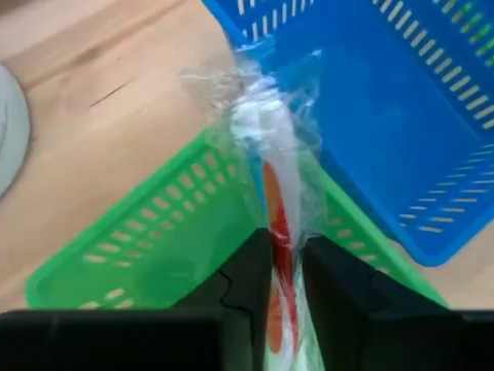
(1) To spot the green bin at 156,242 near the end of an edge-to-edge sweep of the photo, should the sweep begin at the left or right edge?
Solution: Right
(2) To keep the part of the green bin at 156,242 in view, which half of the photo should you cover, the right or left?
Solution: Right
